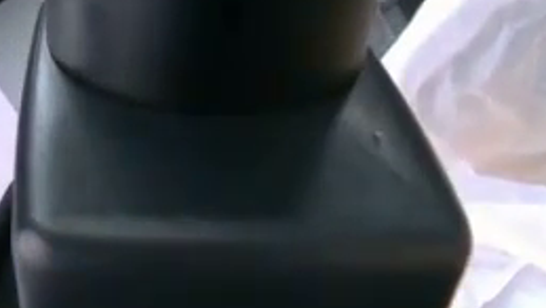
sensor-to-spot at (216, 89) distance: 7 centimetres
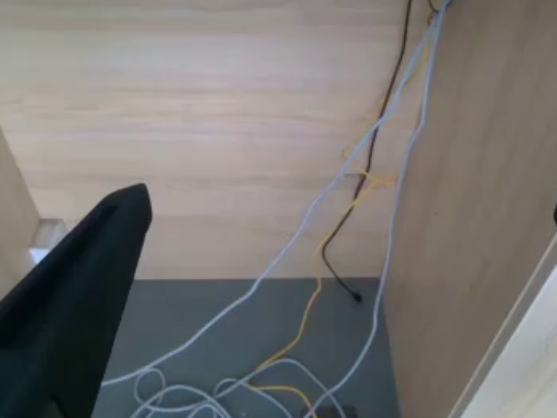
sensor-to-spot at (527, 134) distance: 54 centimetres
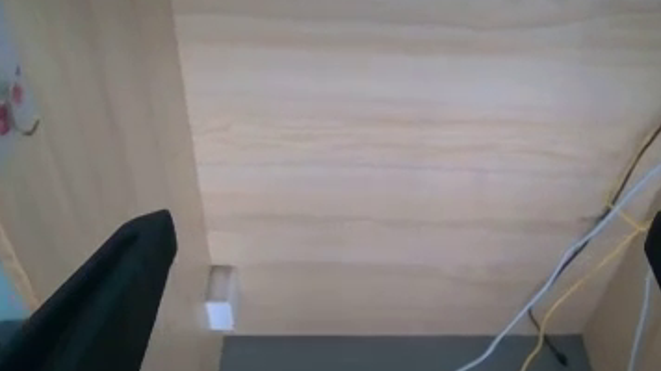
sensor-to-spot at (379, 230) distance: 99 centimetres
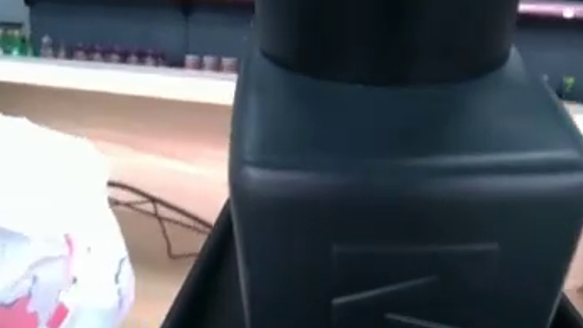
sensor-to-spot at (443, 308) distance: 6 centimetres
